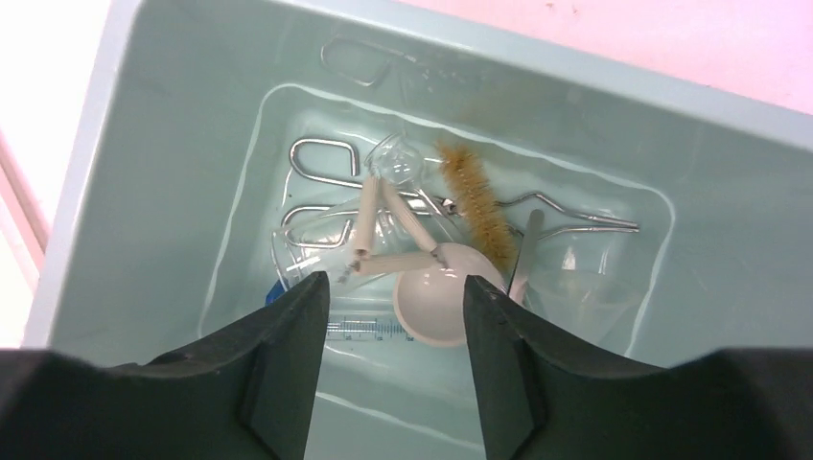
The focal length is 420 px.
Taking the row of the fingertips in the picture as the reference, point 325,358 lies below it.
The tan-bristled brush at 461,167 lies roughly 14cm from the fingertips.
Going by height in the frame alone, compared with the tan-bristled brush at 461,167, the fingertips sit lower.
